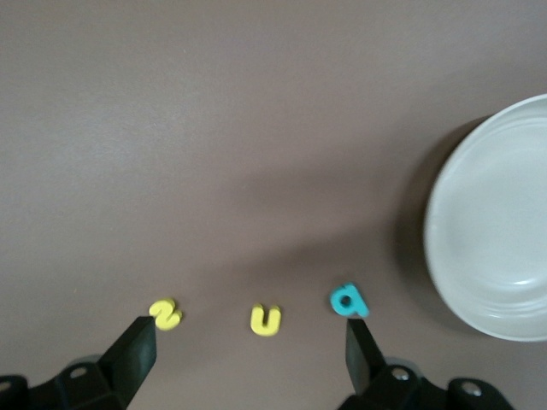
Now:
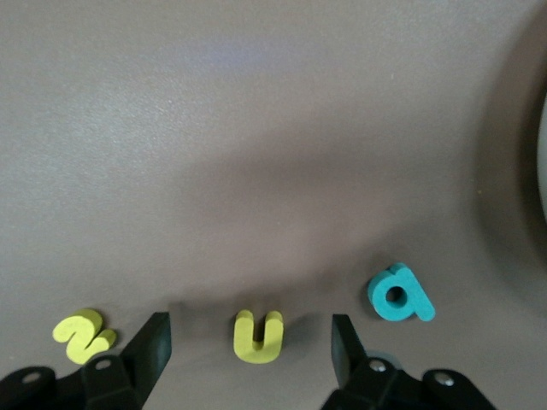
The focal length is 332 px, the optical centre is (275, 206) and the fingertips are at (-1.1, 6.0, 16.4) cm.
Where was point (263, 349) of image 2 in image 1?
[268, 327]
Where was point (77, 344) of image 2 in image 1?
[162, 317]
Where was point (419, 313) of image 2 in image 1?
[358, 312]
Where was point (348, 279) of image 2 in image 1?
[318, 289]
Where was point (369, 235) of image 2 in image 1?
[332, 264]
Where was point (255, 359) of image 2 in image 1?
[263, 332]
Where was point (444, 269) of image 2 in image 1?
[375, 287]
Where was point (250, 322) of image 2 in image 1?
[260, 310]
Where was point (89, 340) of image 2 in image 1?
[168, 315]
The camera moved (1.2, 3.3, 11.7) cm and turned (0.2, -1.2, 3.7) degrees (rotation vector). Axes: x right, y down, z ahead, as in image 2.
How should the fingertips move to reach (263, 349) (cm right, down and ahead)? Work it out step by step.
Same point in image 1: (268, 327)
Lens distortion: small
Without the rotation = (268, 327) rotated by (-0.2, 1.2, -3.7) degrees = (283, 328)
Disparity in y = 328 - 349 = -21 px
Pixels from centre = 328 - 206 = 122 px
Depth = (focal length * move down - pixels from centre * move ahead) / disparity = (332 * 3.3 - 122 * 11.7) / (-21) = (1095.6 - 1427.4) / (-21) = -331.8 / (-21) = 15.8 cm
Right of the camera = (x - centre x) * depth / focal length = (263 - 275) * 15.8 / 332 = -0.6 cm
Down from the camera = (y - centre y) * depth / focal length = (349 - 206) * 15.8 / 332 = 6.8 cm
Offset = (right, down, depth) - fingertips = (-0.6, 6.8, 15.8) - (-1.1, 6.0, 16.4) = (0.5, 0.8, -0.6) cm
Would closing now pinch that exact spot? yes
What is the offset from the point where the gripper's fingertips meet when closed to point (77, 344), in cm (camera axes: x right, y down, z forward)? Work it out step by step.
Same point in image 1: (162, 317)
Lens distortion: small
Without the rotation = (162, 317) rotated by (-0.2, 1.2, -3.7) degrees = (177, 324)
Disparity in x = 177 - 77 = 100 px
Pixels from centre = 177 - 275 = -98 px
Depth = (focal length * move right - pixels from centre * move ahead) / disparity = (332 * 1.2 - (-98) * 11.7) / 100 = (398.4 - (-1146.6)) / 100 = 1545 / 100 = 15.4 cm
Right of the camera ~ -9.3 cm
Down from the camera ~ 6.6 cm
Offset = (right, down, depth) - fingertips = (-9.3, 6.6, 15.4) - (-1.1, 6.0, 16.4) = (-8.2, 0.6, -1.0) cm
Would closing now pinch that exact spot? no
